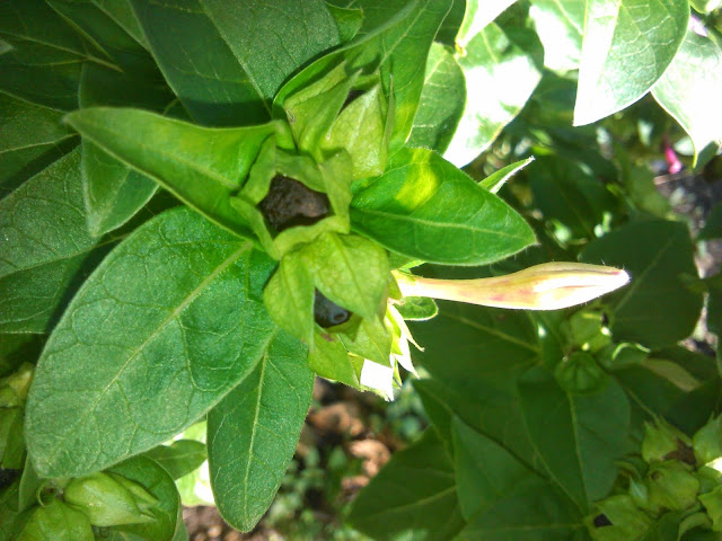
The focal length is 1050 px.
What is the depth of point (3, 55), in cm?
14.0
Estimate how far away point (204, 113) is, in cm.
12.4
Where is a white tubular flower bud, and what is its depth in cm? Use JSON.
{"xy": [522, 286], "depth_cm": 13.0}
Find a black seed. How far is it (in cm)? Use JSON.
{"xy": [292, 204], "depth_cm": 11.8}
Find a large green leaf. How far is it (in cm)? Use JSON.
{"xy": [148, 344], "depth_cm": 12.2}
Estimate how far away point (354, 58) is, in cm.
12.8
